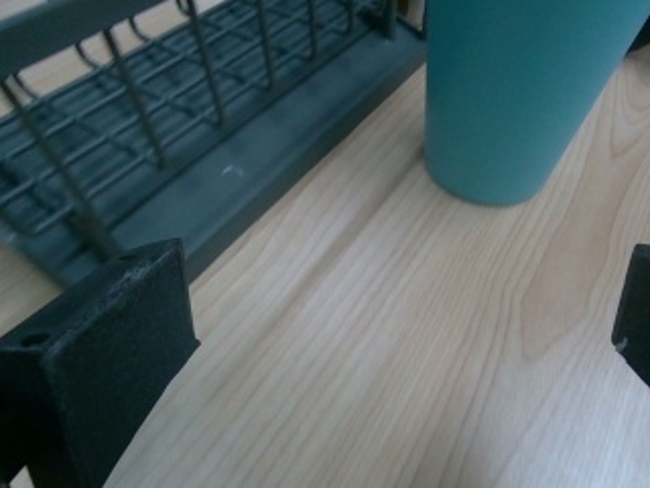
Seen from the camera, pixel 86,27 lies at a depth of 11 centimetres.
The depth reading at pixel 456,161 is 18 centimetres.
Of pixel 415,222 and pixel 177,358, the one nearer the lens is pixel 177,358.
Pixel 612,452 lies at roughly 13 centimetres from the camera.
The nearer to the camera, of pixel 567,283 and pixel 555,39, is pixel 555,39.
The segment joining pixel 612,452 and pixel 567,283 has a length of 6 centimetres.
